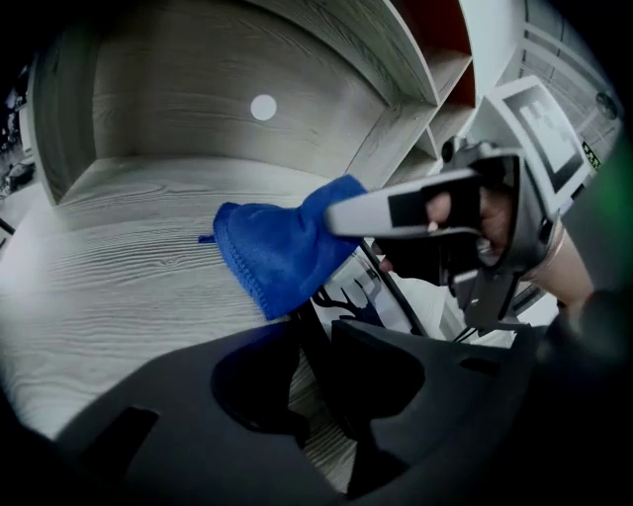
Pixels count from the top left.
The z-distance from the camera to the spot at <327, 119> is 28 cm.
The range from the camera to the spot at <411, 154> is 48 cm.
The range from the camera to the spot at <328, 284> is 14 cm.
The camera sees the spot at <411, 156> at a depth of 48 cm.
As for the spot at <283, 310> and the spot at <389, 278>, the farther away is the spot at <389, 278>.
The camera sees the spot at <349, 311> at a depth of 13 cm.
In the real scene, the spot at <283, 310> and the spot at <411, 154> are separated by 71 cm, point to point.
